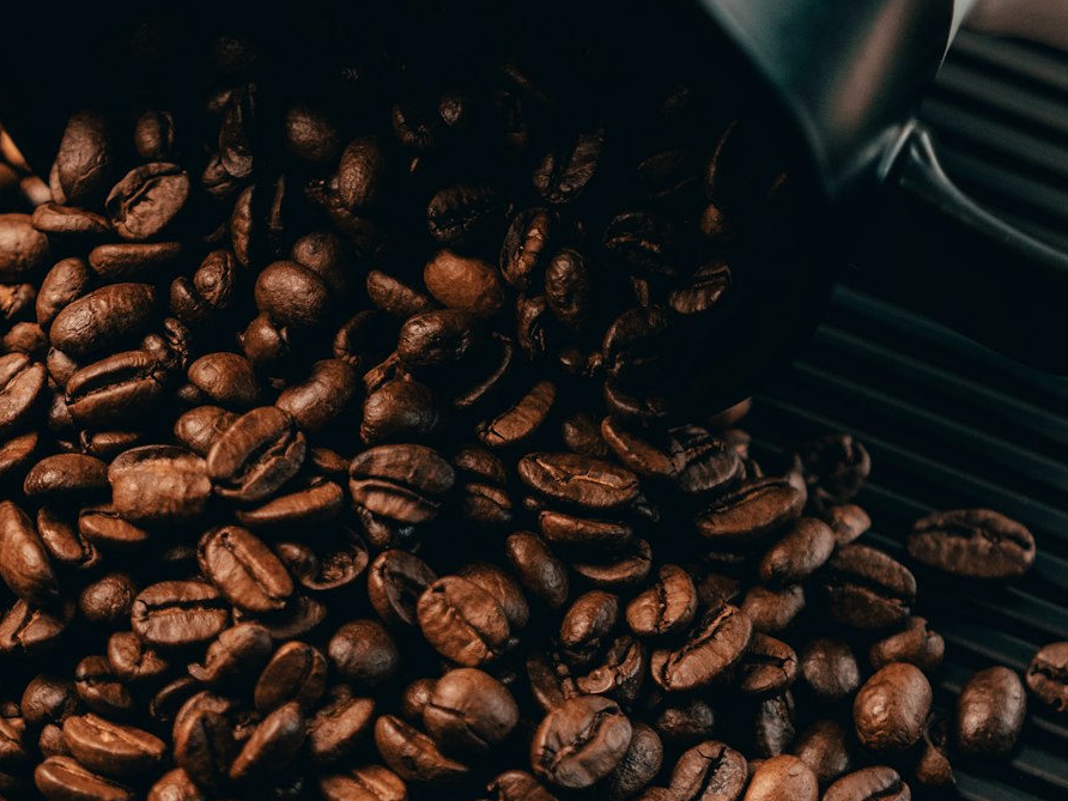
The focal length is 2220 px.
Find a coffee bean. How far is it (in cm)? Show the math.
Pixel: (974, 545)
Opposite edges: (908, 536), (1036, 552)
Apparent span = sqrt((1036 - 908)^2 + (552 - 536)^2) = 129 px
Actual span: about 1.1 cm
Distance from the camera = focal length * actual span / apparent span = 2220 * 1.1 / 129 = 18.9 cm
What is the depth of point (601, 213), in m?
0.17
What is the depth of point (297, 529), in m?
0.17
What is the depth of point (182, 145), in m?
0.18
